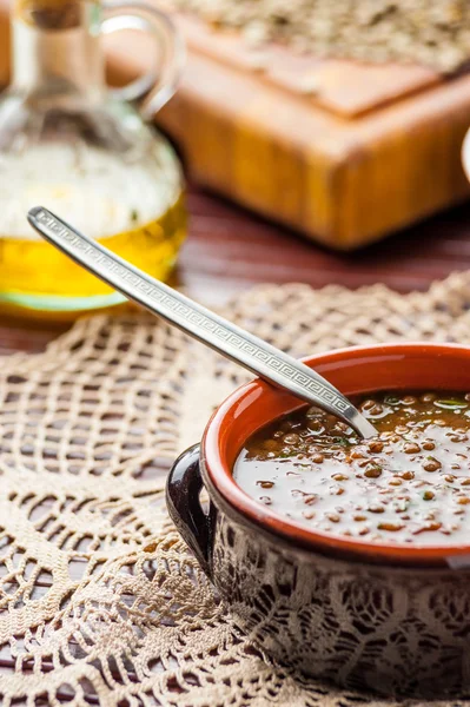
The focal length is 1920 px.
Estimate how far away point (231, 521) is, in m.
0.538
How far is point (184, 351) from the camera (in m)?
0.747
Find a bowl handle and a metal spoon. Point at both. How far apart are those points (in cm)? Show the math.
Bowl handle: pixel (190, 504), depth ≈ 57.2 cm
Metal spoon: pixel (200, 322), depth ≈ 60.2 cm
Difference in the image plane ≈ 5.5 cm
Depth difference = 60.2 - 57.2 = 3.0 cm
Straight-line distance = √(difference in the image plane² + depth difference²) = √(5.5² + 3.0²) = 6.3 cm
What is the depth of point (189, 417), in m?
0.700
